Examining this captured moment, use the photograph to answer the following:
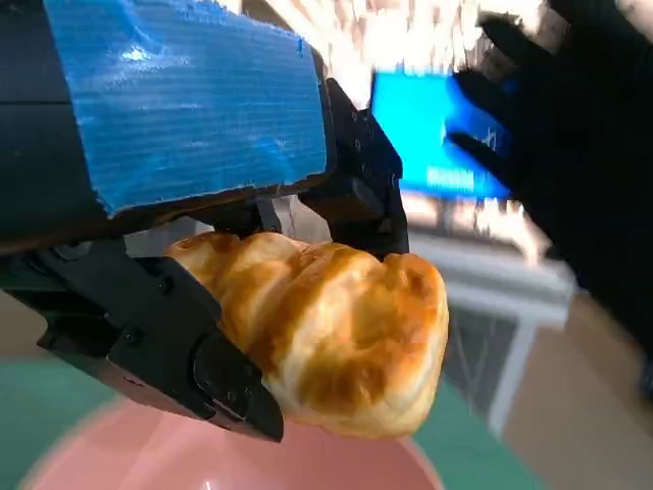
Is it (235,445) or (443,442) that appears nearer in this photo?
(235,445)

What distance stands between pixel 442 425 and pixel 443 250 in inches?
26.03

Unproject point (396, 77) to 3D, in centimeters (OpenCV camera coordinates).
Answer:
(20.7, -49.4, 115.6)

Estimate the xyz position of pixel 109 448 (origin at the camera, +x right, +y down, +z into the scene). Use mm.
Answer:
(-110, 103, 203)

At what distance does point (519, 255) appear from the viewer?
3.415 ft

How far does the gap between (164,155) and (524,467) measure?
17.04 inches

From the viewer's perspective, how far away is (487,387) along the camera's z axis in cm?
122.5

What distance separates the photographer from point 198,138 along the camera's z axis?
6.2cm

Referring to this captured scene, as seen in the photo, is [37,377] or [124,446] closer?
[124,446]

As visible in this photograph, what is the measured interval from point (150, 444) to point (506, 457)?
32.2cm

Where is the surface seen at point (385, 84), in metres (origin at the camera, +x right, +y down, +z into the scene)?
(0.175, -0.477, 1.165)

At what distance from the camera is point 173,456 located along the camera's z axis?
0.790 ft

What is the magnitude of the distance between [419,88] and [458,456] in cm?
102.5

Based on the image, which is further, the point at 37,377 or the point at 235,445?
the point at 37,377

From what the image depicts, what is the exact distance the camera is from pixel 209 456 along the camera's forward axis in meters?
0.258

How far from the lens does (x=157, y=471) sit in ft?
0.755

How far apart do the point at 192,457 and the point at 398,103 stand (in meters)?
1.109

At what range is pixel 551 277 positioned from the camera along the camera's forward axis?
0.978 meters

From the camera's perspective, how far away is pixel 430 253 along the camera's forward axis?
1028 millimetres

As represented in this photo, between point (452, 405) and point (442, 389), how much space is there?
3.0 centimetres

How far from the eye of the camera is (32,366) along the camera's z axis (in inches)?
15.09
